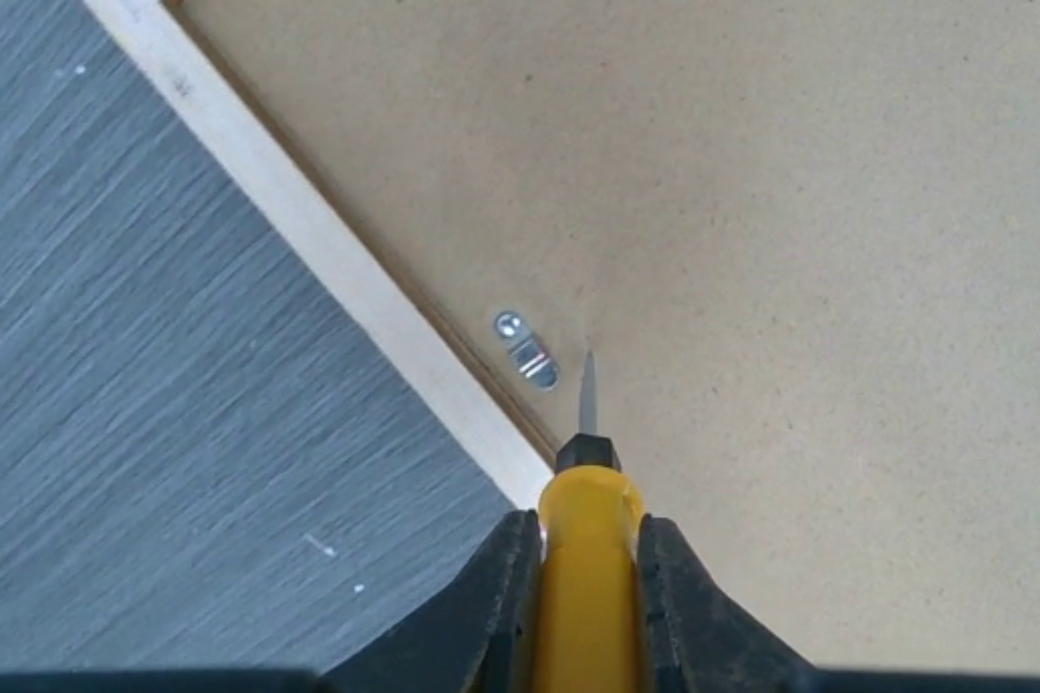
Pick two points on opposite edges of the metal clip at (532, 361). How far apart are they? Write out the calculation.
True size ≈ 2.3 cm
Edges: (498, 314), (552, 388)
Apparent size = √((552 − 498)² + (388 − 314)²) = 92 px
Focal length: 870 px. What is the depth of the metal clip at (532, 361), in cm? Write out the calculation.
Depth = focal length × true size ÷ apparent size = 870 × 2.3 ÷ 92 = 21.7 cm
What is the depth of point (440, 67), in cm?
20.6
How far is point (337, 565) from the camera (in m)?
0.264
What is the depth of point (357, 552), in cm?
26.2
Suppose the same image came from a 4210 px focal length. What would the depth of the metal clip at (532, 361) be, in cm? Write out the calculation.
Depth = focal length × true size ÷ apparent size = 4210 × 2.3 ÷ 92 = 105.2 cm
